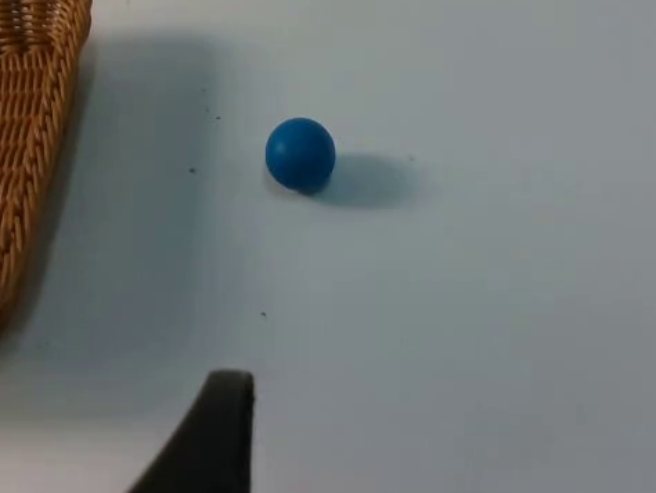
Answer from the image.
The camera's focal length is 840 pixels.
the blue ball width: 0.039 meters
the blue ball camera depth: 0.465 meters
